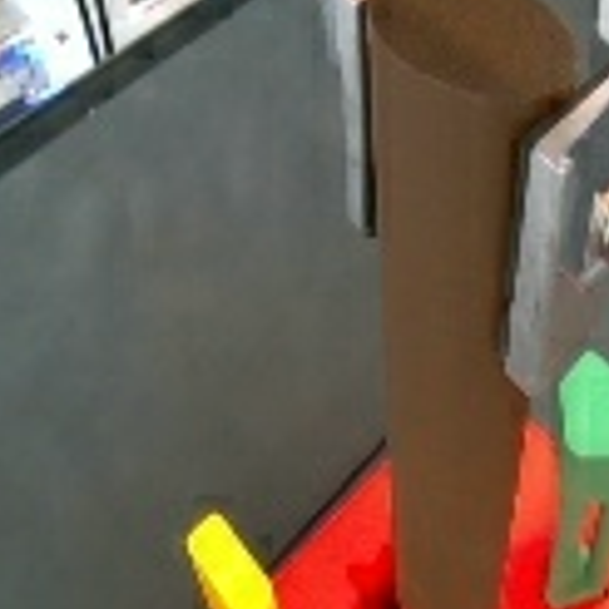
Operator: Estimate the distance between the camera and the point at x=101, y=601.
Robot: Roughly 40.6 cm
Operator: I want to know how far the point at x=522, y=269 is from the camera.
Robot: Roughly 12.6 cm
Operator: Estimate the camera's range to the point at x=571, y=160.
Robot: Roughly 10.9 cm
